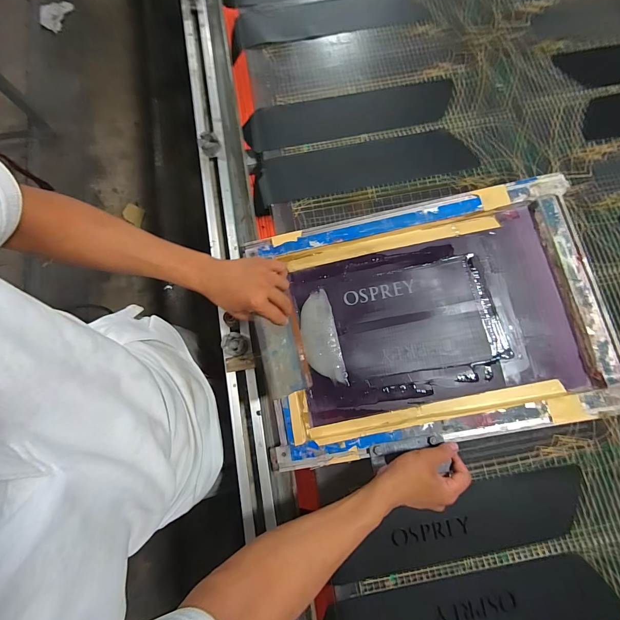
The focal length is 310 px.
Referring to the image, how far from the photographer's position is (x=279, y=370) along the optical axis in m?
0.436

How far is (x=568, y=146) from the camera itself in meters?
0.627

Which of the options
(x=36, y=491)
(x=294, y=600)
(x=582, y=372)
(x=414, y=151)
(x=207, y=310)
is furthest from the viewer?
(x=207, y=310)

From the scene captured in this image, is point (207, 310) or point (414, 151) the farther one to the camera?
point (207, 310)

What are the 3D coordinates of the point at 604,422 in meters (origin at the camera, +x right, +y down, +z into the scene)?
(0.506, 0.194, 0.520)

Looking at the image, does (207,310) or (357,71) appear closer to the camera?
(357,71)

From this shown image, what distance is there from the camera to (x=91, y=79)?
1613 millimetres

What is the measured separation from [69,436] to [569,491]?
0.695m

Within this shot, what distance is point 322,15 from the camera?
0.723 m

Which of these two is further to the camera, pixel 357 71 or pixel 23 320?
pixel 357 71

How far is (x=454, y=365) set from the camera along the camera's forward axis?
0.519m

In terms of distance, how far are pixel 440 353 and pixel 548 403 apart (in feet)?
0.551

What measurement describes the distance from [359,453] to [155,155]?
169.4 centimetres

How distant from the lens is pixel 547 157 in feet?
2.051

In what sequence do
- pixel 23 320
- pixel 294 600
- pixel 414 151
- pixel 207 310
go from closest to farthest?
pixel 23 320, pixel 294 600, pixel 414 151, pixel 207 310

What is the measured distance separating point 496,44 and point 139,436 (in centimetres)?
102.1

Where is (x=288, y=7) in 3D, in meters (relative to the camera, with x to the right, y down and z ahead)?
(-0.049, -0.718, 0.733)

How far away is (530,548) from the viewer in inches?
19.33

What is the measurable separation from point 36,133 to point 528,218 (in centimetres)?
201.5

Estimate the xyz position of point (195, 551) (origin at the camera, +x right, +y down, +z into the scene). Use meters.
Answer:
(-0.191, 0.404, 0.536)

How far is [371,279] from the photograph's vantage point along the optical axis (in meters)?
0.564

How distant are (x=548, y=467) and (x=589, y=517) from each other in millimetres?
88

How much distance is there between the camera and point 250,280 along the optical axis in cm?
42.9
